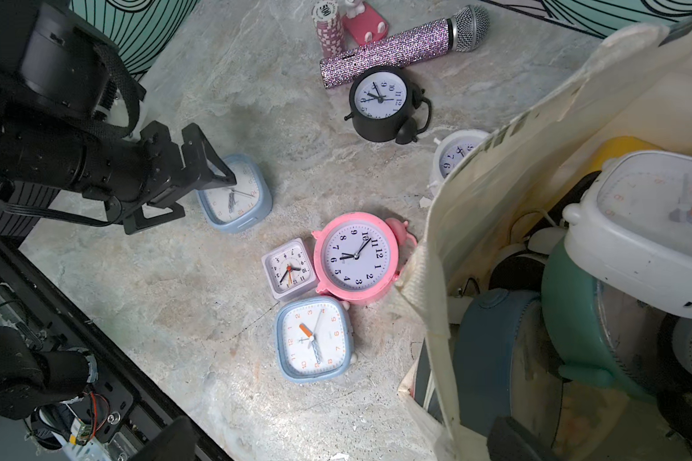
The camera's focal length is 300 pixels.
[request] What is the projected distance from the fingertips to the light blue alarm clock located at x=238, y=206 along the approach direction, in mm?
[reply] 353 mm.
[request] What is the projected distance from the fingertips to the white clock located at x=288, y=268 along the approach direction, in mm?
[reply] 289 mm.
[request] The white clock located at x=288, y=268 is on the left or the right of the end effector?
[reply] Left.
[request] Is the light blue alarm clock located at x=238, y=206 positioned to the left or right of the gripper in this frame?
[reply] Left.
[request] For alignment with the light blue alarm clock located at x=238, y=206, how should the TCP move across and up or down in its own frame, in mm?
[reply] 143 mm to the left, 35 mm down.
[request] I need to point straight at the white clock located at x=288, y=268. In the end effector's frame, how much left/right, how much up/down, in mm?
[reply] 65 mm to the left, 93 mm down.
